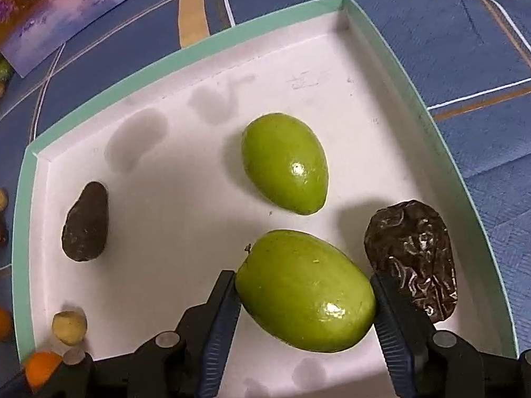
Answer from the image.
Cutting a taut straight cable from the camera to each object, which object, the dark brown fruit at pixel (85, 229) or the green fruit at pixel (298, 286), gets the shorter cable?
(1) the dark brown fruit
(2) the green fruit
2
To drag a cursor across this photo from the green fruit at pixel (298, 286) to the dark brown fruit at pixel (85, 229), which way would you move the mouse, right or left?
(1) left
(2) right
1
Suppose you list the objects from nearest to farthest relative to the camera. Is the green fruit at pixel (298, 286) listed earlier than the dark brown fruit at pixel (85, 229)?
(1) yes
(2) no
1
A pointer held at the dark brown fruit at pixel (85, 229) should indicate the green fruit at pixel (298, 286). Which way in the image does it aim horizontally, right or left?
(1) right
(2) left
1
